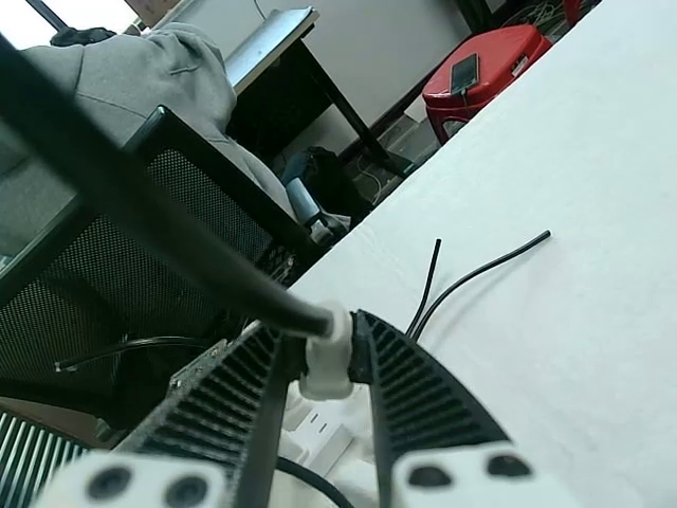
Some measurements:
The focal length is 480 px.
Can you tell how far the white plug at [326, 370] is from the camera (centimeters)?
12.3 centimeters.

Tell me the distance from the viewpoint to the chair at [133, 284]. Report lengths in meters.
0.686 meters.

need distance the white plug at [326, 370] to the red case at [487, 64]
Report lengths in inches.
43.4 inches.

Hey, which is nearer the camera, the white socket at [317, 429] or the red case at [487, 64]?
The white socket.

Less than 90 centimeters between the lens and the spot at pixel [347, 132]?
No.

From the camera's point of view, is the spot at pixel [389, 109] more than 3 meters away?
No.

